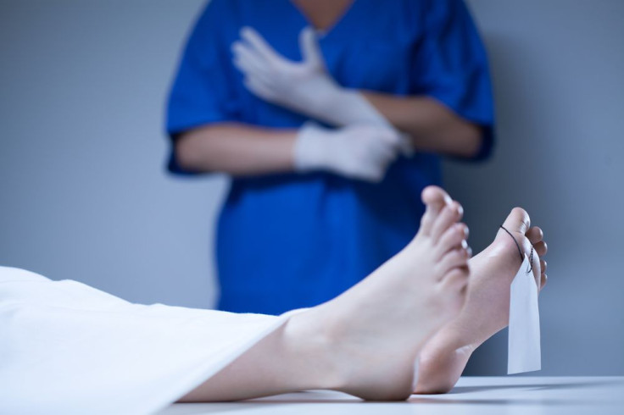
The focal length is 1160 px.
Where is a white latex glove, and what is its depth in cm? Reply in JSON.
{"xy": [303, 83], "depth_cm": 135.2}
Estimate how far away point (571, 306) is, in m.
1.414
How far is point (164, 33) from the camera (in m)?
1.525
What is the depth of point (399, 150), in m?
1.361
